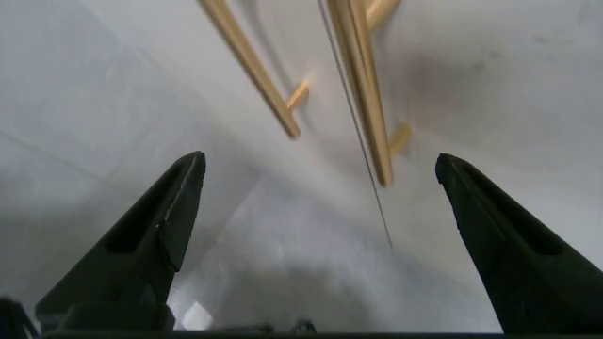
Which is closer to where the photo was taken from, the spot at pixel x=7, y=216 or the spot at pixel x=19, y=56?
the spot at pixel x=19, y=56
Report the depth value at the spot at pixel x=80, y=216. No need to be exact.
55 centimetres
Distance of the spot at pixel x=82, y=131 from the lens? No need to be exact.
49 centimetres
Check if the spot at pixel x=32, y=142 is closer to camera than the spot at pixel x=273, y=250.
yes
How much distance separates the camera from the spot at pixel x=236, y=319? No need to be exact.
79 centimetres
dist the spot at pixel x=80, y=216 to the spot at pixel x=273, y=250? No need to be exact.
44 centimetres
